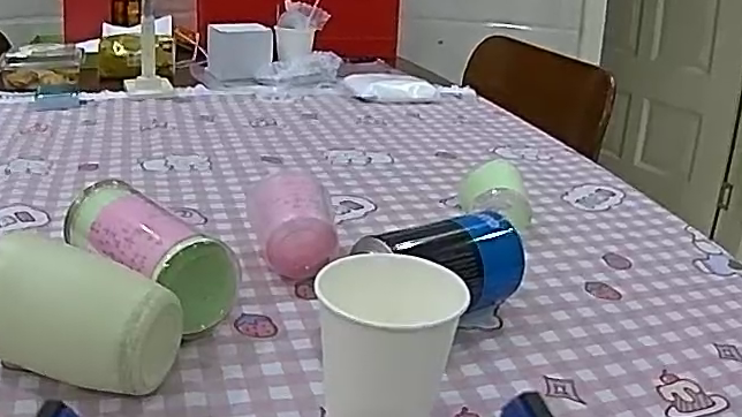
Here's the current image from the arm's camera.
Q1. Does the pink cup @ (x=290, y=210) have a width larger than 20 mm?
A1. Yes.

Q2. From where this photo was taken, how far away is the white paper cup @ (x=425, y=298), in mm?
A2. 348 mm.

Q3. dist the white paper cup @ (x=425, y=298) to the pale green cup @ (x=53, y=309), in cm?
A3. 19 cm.

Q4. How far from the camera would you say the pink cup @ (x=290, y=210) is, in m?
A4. 0.52 m.

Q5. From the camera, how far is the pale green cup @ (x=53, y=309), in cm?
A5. 36 cm.

